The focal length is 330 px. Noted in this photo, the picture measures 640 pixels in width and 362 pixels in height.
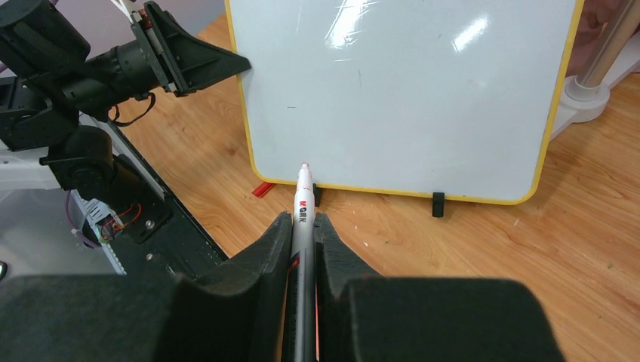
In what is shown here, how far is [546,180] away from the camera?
389 mm

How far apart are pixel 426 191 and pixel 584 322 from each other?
19.7 cm

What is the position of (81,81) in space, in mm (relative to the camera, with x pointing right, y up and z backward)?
(-260, 108, -354)

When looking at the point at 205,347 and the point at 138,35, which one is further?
the point at 138,35

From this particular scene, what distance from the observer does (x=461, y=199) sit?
37.6 centimetres

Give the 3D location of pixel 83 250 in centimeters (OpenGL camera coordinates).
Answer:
(-38.4, -11.8, -52.8)

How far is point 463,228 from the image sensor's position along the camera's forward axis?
0.39 meters

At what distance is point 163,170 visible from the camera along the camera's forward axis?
56.5cm

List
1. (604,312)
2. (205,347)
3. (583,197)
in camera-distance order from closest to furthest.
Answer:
(205,347) → (604,312) → (583,197)

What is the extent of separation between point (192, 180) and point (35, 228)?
0.32 m

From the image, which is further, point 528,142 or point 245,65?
point 245,65

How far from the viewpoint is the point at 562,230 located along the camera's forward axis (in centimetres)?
35.9

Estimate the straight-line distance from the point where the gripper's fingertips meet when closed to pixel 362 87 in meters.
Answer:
0.25

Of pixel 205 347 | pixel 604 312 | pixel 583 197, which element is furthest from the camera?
pixel 583 197

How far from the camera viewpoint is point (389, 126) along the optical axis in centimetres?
37.2

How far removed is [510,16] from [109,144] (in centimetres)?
51.6

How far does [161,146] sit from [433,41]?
494 mm

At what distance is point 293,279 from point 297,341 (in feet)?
0.07

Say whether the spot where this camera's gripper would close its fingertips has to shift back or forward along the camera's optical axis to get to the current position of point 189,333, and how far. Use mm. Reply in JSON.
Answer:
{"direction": "back", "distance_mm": 109}

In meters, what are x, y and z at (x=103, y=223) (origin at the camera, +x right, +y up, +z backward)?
(-0.359, -0.074, -0.539)

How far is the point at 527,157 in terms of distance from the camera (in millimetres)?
329

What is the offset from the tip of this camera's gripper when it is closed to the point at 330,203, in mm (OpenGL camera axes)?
(24, -14, -302)

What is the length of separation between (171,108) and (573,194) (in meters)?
0.66

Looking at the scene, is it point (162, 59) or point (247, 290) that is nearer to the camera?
point (247, 290)

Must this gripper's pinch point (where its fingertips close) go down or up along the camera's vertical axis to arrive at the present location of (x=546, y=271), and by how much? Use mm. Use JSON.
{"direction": "down", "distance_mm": 80}

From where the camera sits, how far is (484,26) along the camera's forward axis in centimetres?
29.6

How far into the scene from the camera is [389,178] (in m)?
0.40
